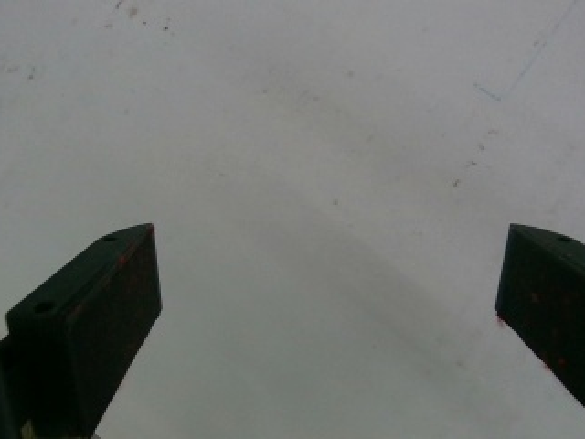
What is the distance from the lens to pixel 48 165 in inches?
7.80

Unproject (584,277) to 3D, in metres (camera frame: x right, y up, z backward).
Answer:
(0.051, -0.010, -0.070)

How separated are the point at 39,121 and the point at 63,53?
0.126ft

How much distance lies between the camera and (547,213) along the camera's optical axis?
6.43 inches

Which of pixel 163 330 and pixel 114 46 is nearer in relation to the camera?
pixel 163 330

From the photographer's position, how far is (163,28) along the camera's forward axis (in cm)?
19.8

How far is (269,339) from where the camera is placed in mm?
173

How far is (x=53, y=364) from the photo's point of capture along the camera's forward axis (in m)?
0.060

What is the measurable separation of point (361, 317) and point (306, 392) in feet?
0.130

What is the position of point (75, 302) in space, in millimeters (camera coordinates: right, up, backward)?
(-35, -13, -63)

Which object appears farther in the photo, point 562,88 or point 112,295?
point 562,88

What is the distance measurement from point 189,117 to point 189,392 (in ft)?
0.414

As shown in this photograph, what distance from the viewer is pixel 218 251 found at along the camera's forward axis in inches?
7.12

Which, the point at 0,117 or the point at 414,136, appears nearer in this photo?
the point at 414,136

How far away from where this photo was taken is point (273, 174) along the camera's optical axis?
0.594 ft

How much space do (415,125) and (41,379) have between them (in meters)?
0.161

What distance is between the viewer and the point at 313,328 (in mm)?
171

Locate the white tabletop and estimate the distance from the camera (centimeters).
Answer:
[287,110], 18.4 centimeters
